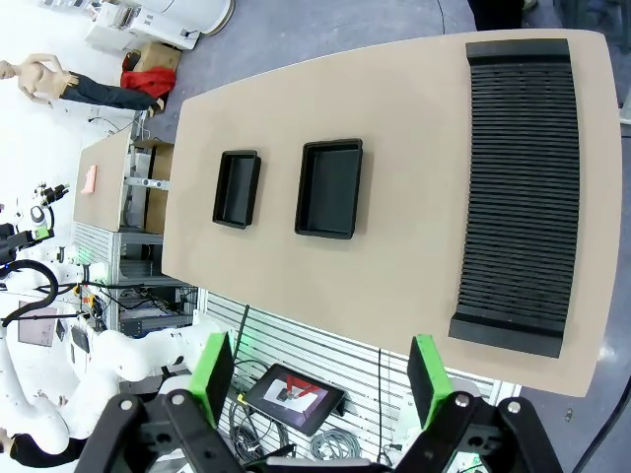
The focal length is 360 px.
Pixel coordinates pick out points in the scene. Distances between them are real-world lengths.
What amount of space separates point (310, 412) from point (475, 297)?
0.51 m

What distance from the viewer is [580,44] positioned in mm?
397

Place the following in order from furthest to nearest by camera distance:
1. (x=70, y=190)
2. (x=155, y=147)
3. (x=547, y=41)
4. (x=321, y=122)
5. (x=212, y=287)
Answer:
(x=70, y=190)
(x=155, y=147)
(x=212, y=287)
(x=321, y=122)
(x=547, y=41)

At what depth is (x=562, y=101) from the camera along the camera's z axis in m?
0.41

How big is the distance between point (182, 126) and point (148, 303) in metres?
1.83

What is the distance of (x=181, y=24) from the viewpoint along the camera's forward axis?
2.45 m

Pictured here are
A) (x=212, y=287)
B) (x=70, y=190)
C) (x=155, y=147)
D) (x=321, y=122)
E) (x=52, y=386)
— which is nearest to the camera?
(x=321, y=122)

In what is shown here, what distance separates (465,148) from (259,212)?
19.30 inches

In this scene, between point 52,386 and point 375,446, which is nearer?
point 375,446

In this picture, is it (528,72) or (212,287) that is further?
(212,287)

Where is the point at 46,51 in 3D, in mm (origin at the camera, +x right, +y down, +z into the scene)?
(-2605, -1884, 2316)

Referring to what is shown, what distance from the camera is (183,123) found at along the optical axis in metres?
1.08

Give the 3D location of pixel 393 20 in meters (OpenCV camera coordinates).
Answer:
(0.411, -1.179, 1.551)

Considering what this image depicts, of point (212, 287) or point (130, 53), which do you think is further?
point (130, 53)

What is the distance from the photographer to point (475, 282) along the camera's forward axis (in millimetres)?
505

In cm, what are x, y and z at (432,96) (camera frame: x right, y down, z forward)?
(21.1, -27.0, 57.5)

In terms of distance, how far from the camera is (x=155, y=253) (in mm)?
2519

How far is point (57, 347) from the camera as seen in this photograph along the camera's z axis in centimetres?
253.1

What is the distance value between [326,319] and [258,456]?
645mm

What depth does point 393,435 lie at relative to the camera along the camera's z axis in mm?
728

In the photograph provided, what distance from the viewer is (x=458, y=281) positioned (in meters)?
0.55

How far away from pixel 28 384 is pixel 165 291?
1.78 m

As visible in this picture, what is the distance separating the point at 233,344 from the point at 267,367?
154 mm
